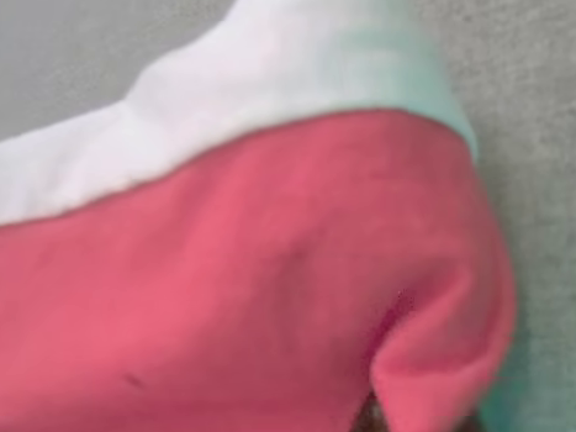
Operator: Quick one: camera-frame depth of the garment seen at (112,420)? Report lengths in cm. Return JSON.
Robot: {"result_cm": 9.7}
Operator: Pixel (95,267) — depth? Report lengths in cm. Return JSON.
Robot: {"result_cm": 11.0}
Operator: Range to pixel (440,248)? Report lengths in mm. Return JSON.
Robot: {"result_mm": 79}
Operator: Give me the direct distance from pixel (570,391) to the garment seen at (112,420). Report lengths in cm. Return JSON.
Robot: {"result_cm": 7.1}
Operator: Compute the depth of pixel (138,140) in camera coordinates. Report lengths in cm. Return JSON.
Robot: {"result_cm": 11.4}
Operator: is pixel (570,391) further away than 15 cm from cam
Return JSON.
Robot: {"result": false}
